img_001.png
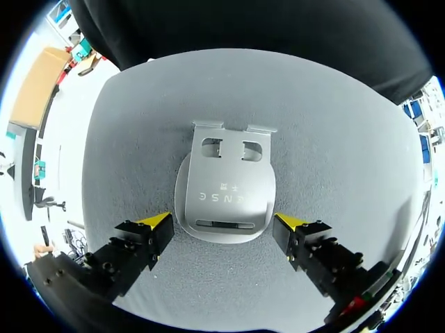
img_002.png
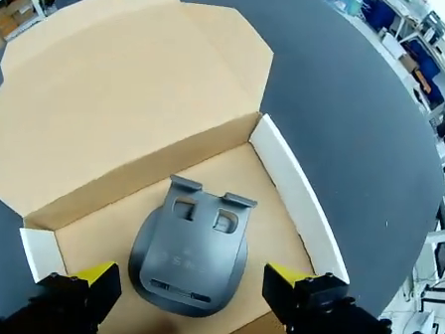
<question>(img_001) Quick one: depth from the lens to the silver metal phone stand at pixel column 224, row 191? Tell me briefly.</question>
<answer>Maybe 100 mm.</answer>
